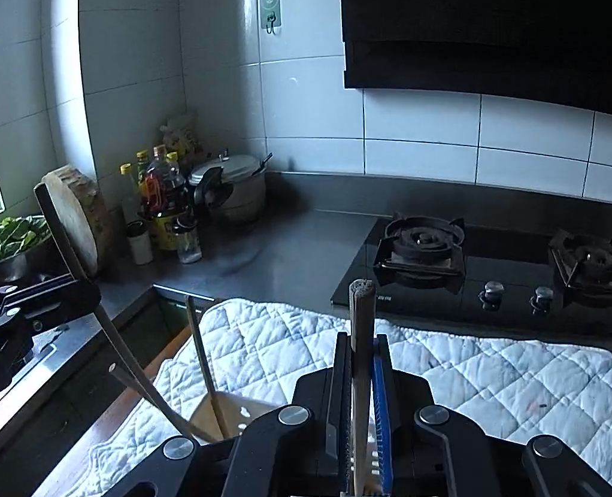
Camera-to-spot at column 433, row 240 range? I'd estimate 81.3 centimetres.
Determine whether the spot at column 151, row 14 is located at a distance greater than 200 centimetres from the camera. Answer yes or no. No
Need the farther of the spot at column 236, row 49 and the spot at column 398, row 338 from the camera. The spot at column 236, row 49, by depth.
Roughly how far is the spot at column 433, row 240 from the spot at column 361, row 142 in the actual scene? About 39.0 centimetres, straight-line.
